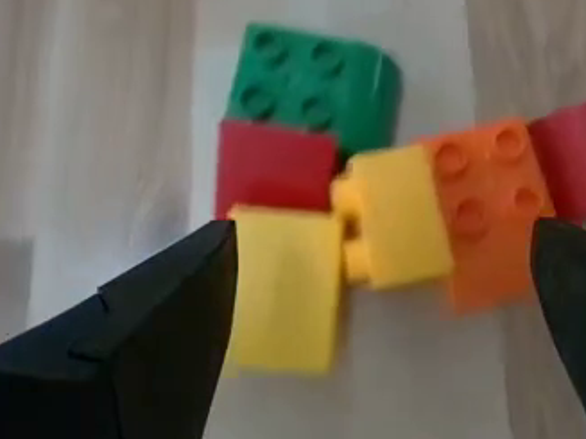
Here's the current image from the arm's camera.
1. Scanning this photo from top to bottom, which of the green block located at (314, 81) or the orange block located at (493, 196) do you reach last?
The orange block
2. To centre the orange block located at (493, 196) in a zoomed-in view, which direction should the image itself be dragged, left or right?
Left
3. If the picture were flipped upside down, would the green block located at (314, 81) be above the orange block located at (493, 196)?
No
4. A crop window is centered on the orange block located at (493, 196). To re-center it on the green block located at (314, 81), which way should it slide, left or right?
Left
